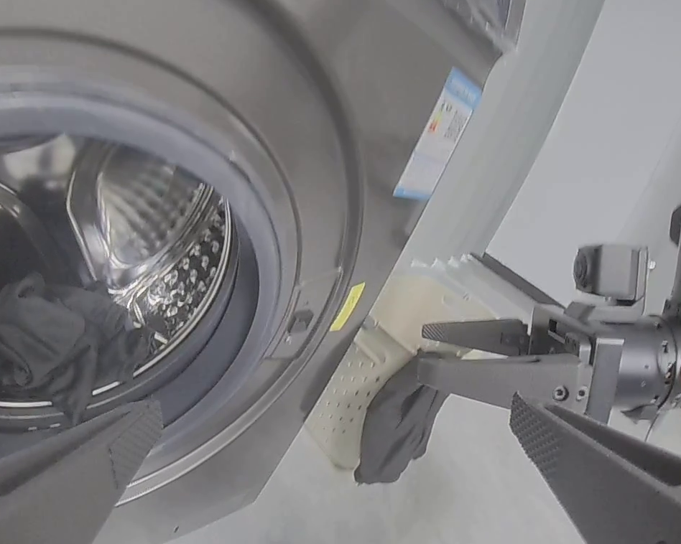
1. Next: the dark garment at (x=391, y=425) or pixel (x=463, y=212), which is closer to the camera?
dark garment at (x=391, y=425)
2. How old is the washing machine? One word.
Unknown
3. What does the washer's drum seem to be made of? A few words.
Shiny metal
4. Distance from camera: which is greater, pixel (x=442, y=151) or pixel (x=559, y=133)?
pixel (x=559, y=133)
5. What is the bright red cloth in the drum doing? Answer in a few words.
The cloth is dark gray, not red
6. please estimate depth for pixel (x=358, y=186)
Use meters.
0.273
7. Guess how far pixel (x=373, y=392) is from the lens. Use meters.
0.660
